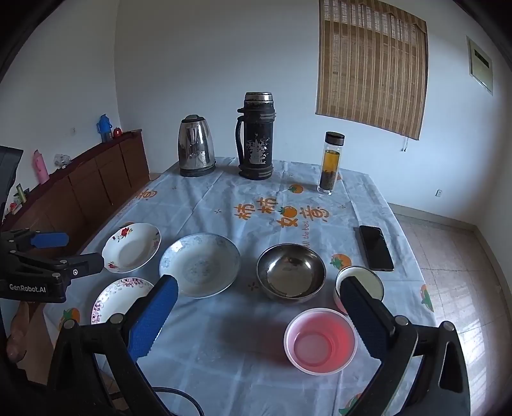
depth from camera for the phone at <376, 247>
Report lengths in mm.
463 millimeters
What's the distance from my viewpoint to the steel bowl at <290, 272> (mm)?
382 millimeters
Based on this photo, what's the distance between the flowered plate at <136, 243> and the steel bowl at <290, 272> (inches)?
15.9 inches
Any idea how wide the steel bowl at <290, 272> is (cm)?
12.9 centimeters
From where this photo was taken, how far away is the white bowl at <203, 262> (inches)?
16.7 inches
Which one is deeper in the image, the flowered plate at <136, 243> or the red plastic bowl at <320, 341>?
the flowered plate
